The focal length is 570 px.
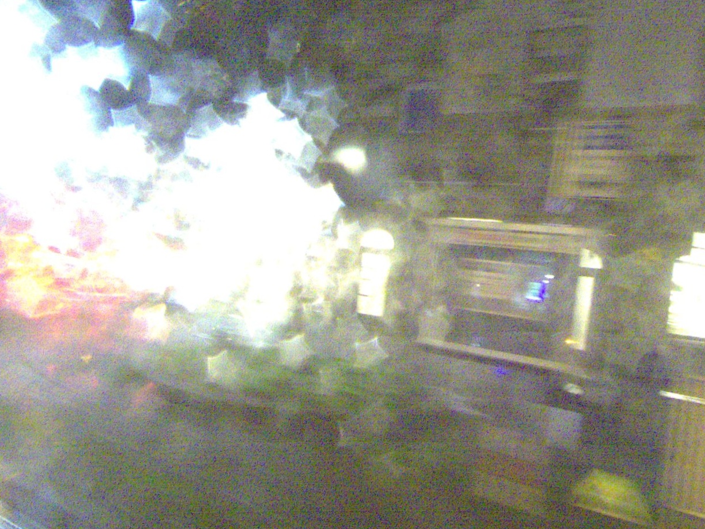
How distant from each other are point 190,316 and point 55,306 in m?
2.84

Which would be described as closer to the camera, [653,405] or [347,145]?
[347,145]

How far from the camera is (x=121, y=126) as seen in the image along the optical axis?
13.3m

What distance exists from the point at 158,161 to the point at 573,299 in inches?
437

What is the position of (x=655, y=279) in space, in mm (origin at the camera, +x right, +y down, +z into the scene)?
(6608, 313, 12249)

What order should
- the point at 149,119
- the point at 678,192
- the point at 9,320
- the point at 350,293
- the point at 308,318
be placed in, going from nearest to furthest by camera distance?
the point at 308,318, the point at 9,320, the point at 149,119, the point at 678,192, the point at 350,293

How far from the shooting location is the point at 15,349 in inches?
294

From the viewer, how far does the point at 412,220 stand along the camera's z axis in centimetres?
1548

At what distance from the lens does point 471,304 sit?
15.6 feet

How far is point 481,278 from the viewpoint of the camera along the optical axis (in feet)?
15.5

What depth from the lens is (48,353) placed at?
7580mm

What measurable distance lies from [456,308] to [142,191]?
10.1 m

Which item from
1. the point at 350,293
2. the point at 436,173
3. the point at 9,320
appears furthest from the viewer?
the point at 350,293

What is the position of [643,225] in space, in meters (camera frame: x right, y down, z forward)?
(6.43, -0.82, 12.43)

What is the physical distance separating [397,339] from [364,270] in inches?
106

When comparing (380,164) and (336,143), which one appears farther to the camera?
(380,164)

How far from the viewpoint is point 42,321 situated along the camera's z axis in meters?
10.4

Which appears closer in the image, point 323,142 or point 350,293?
point 323,142

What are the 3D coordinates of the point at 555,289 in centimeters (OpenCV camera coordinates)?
(158, 19, 438)

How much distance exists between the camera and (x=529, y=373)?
439 cm

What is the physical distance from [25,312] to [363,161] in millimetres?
9122

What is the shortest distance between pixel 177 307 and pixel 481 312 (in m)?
12.7

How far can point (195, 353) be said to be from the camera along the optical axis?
7.20 meters
